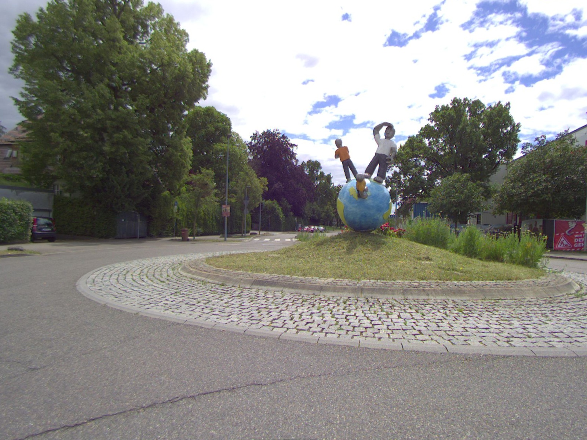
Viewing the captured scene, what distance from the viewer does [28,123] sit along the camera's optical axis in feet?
74.4

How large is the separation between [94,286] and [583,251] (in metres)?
24.5

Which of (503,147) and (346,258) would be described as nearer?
(346,258)

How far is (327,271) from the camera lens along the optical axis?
26.0 ft

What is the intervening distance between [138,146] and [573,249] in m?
28.9

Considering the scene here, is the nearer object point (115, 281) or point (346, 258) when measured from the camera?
point (115, 281)

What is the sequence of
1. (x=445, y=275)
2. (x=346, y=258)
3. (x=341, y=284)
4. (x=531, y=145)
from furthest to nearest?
(x=531, y=145) → (x=346, y=258) → (x=445, y=275) → (x=341, y=284)

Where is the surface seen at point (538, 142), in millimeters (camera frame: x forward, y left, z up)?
(25036, -16864, 5130)

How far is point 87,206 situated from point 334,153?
21.0 metres

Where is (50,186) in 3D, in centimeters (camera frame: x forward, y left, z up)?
(3080, 2083, 279)

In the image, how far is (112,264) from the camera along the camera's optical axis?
1124 cm

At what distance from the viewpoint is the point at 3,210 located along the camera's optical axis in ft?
59.2

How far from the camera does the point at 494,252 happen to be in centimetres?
1284

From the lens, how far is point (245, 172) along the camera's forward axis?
4025 centimetres

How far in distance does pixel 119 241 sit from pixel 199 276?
16.5m

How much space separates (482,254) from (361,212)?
4.81 metres

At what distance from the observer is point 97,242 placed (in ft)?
69.1

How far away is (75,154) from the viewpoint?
77.5 feet

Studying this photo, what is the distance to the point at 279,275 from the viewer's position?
25.6 feet

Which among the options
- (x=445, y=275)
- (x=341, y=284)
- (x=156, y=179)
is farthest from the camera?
(x=156, y=179)

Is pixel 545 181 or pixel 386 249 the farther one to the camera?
pixel 545 181

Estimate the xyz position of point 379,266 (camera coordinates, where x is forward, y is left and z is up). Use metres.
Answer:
(8.45, -2.01, -1.04)

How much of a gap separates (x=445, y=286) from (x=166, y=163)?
27.6 metres
